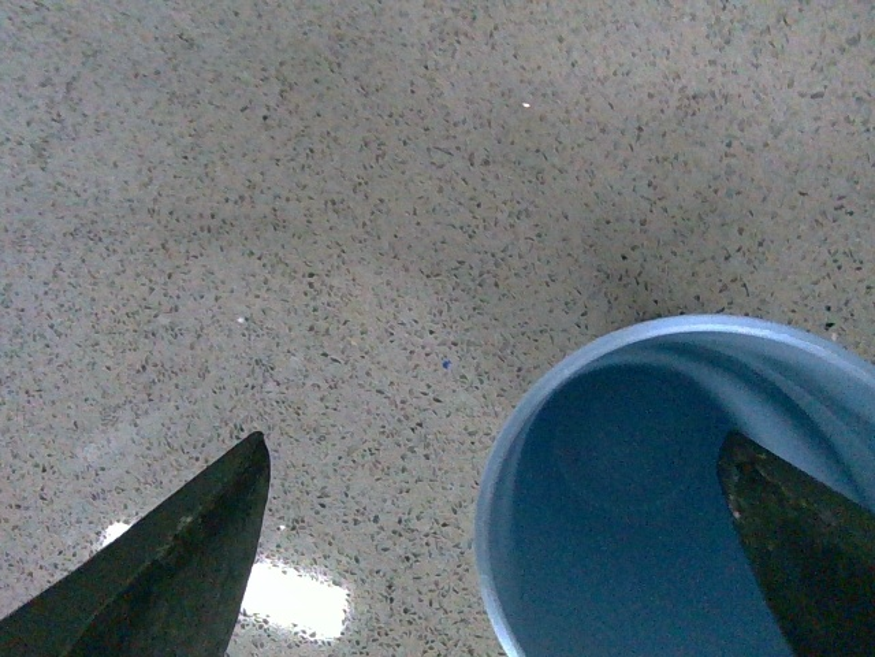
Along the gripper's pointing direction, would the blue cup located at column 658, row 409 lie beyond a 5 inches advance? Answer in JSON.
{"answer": false}
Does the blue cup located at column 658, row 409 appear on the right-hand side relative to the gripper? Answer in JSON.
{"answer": true}
